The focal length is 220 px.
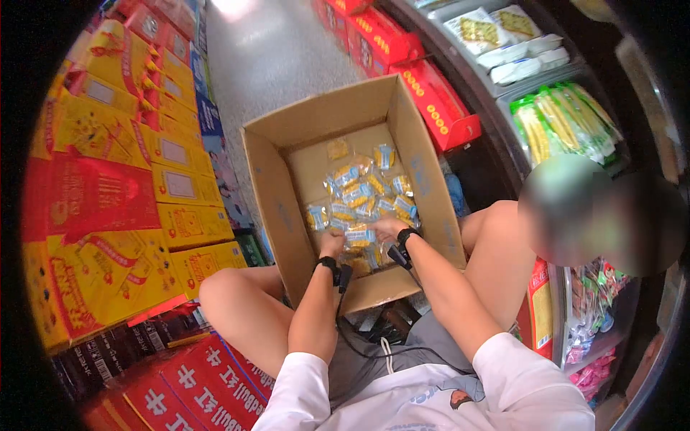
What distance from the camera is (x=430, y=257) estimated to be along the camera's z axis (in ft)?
1.305

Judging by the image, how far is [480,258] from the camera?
12.35 inches

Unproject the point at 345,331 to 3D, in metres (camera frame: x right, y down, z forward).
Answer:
(-0.030, 0.239, 0.451)

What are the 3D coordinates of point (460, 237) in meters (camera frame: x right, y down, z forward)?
(0.240, 0.031, 0.481)

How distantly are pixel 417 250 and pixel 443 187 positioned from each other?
0.164 meters

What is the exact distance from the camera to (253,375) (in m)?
0.377

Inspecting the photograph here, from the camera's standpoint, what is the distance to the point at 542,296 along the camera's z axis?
14.70 inches

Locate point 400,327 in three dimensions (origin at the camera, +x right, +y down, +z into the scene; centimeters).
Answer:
(11.0, 26.7, 52.1)

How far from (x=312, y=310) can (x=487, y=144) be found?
0.599 metres

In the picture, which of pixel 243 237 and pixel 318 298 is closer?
pixel 318 298

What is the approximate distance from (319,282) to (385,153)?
538 millimetres

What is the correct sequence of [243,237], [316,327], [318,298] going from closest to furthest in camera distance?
[316,327] < [318,298] < [243,237]

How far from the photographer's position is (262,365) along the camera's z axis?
290mm

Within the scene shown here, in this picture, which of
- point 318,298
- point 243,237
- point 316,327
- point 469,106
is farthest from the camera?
point 243,237

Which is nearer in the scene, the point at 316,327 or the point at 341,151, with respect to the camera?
the point at 316,327

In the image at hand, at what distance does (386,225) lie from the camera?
0.572m

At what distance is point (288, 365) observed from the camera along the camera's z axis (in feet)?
0.857

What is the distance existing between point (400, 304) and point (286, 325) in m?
0.533

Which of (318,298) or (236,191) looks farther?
(236,191)

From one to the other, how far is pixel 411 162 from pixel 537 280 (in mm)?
485

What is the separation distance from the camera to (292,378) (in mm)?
231

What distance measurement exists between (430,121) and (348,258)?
510 millimetres

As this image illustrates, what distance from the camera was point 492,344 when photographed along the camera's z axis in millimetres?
209
